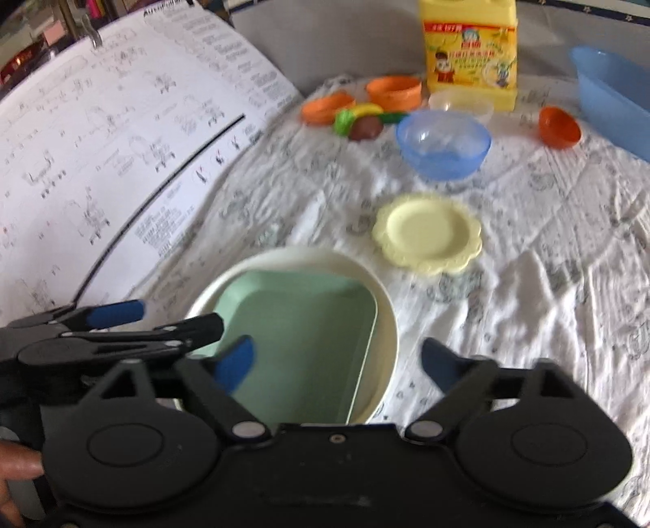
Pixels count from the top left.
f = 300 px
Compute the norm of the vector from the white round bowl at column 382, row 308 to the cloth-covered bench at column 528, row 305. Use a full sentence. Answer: The vector from the white round bowl at column 382, row 308 to the cloth-covered bench at column 528, row 305 has a length of 11.6 cm.
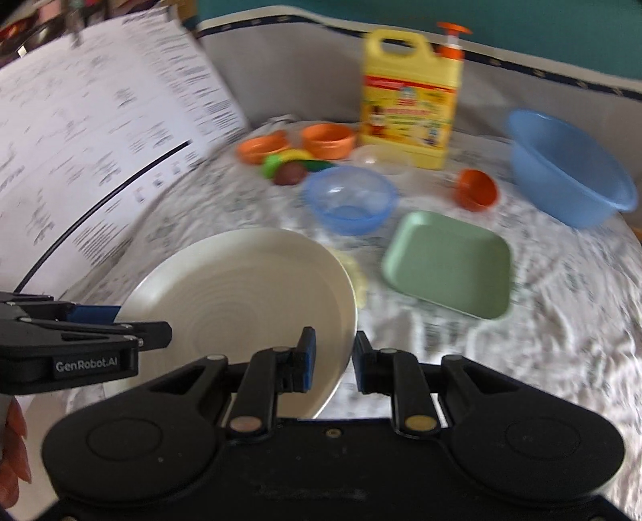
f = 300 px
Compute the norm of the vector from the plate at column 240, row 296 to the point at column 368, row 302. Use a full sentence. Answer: The vector from the plate at column 240, row 296 to the point at column 368, row 302 has a length of 13.6 cm.
